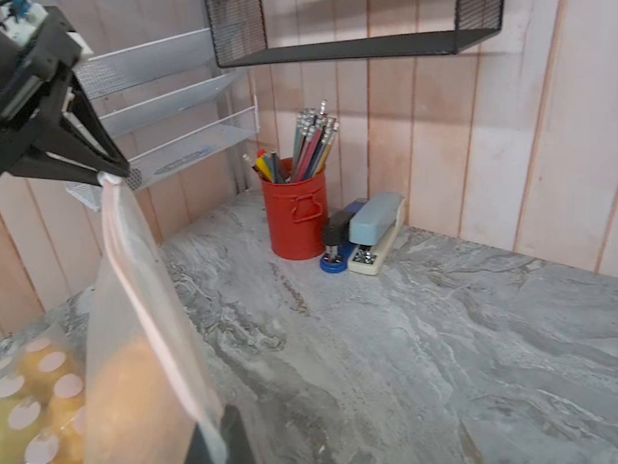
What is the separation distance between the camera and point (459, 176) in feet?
1.909

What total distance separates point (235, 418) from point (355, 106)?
0.593 metres

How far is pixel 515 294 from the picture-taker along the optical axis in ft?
1.630

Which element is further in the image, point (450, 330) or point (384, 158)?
point (384, 158)

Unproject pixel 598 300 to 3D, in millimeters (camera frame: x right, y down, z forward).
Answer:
(291, 64, 484)

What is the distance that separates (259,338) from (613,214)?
408 millimetres

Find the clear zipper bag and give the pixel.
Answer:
[142, 255]

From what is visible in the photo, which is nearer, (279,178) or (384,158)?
(279,178)

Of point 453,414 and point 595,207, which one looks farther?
point 595,207

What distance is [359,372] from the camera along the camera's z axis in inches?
16.32

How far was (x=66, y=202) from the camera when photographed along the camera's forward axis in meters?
0.557

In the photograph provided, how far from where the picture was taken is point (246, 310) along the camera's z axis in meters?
0.499

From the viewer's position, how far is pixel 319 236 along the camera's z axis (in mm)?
578

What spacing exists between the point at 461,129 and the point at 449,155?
3.7 cm

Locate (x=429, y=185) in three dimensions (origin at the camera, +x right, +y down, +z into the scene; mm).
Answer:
(167, -65, 612)

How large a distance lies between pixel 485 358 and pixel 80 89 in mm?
424

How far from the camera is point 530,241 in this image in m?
0.561

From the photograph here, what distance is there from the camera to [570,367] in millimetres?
415
